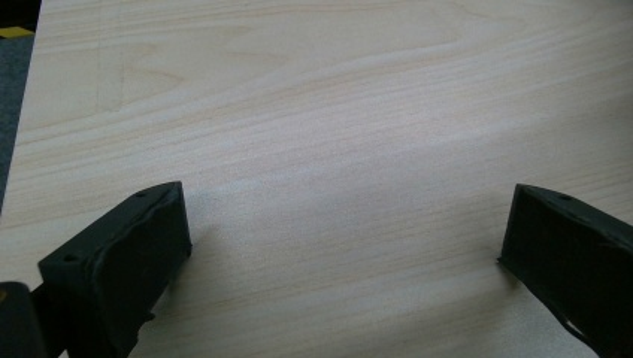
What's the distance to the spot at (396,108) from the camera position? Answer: It's 0.130 meters away.
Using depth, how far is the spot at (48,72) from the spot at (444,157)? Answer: It comes to 0.172 meters.
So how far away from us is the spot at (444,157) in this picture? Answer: That's 0.123 meters.
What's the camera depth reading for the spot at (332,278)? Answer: Approximately 0.105 meters.
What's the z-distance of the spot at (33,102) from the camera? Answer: I'd estimate 0.136 meters.
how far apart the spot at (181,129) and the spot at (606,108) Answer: I'd say 0.172 meters.
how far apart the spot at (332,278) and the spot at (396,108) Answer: The distance is about 0.071 meters.
